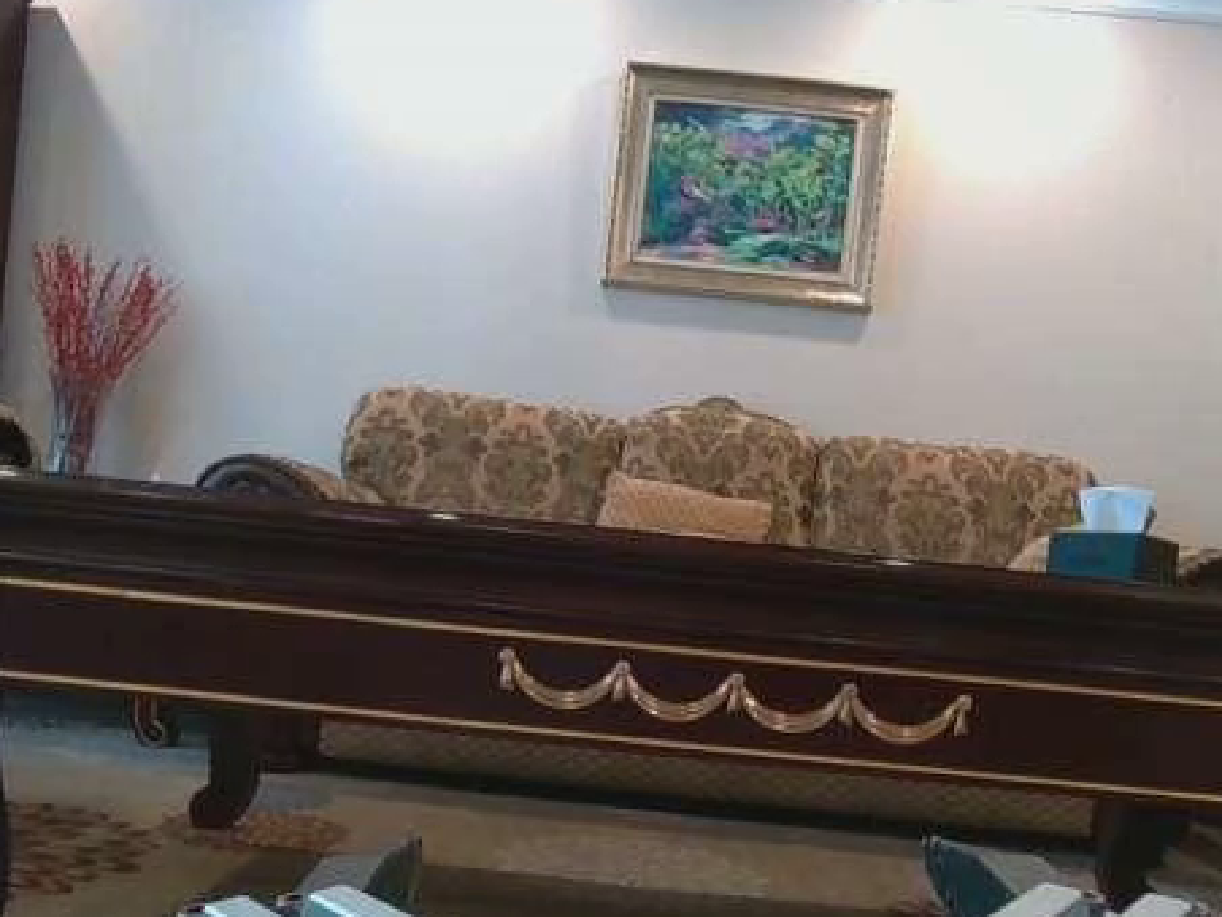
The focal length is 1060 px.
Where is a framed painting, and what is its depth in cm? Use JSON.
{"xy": [750, 177], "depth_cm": 312.5}
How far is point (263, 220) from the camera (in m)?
3.162
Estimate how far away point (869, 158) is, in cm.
310.6
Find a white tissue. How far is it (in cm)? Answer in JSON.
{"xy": [1109, 507], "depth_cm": 140.2}
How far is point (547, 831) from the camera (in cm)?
195.2
